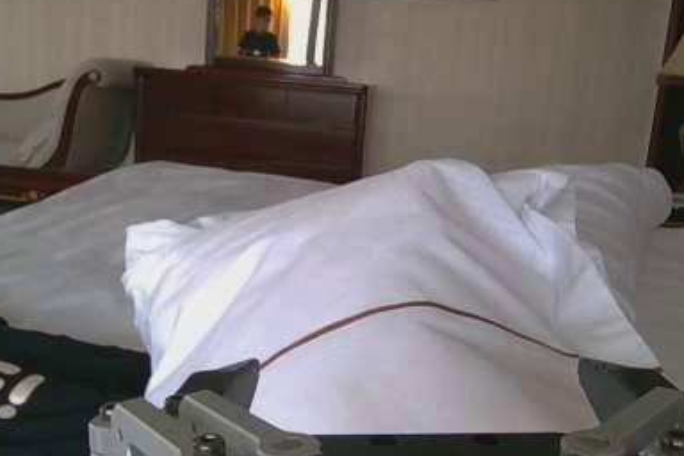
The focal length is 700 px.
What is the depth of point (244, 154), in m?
3.444
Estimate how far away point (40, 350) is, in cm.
61.6
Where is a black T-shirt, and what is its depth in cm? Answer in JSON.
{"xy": [255, 43], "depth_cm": 376.7}
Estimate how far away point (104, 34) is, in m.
3.812
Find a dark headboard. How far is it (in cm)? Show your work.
Location: (255, 122)
Endpoints: (137, 111), (364, 132)
Size in the image = √((364 − 137)² + (132 − 111)²) = 228 px
Physical size ≈ 112.0 cm
Distance = focal length × physical size ÷ size in the image = 700 × 112.0 ÷ 228 = 343.9 cm
